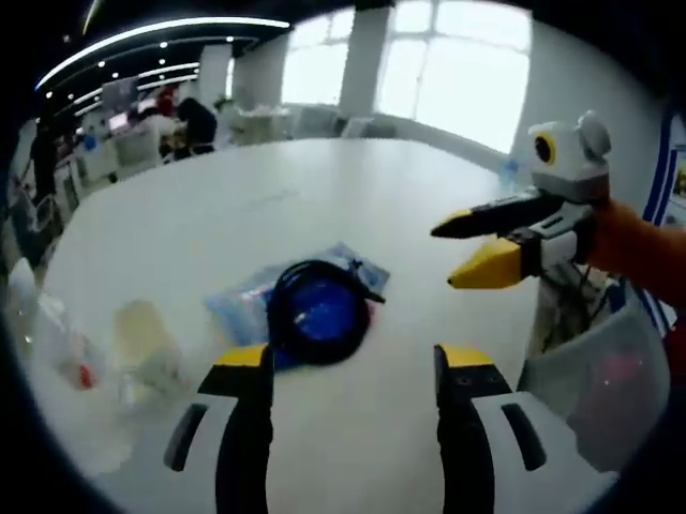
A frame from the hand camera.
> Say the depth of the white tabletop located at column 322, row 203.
49.3 cm from the camera.
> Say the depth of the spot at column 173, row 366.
15.2 cm from the camera.
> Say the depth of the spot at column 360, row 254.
36.6 cm from the camera.
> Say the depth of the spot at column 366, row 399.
18.3 cm from the camera.
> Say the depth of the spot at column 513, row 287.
35.3 cm from the camera.
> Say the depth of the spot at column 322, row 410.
16.9 cm from the camera.
